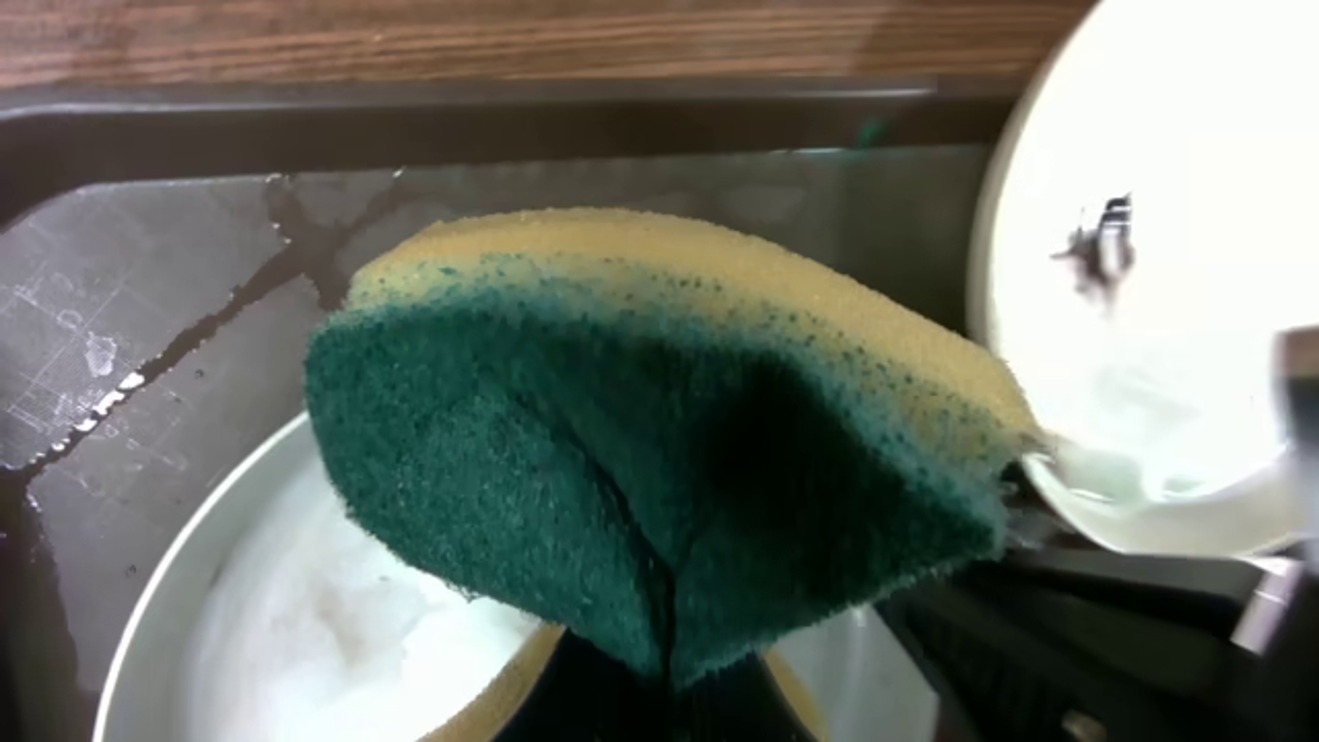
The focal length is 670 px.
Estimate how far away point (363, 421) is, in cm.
7.3
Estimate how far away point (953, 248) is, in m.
0.192
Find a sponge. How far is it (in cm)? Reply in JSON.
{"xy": [656, 433], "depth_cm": 6.8}
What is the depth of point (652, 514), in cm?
7.1
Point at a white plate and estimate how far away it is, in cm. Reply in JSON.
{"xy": [1165, 116], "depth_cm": 19.0}
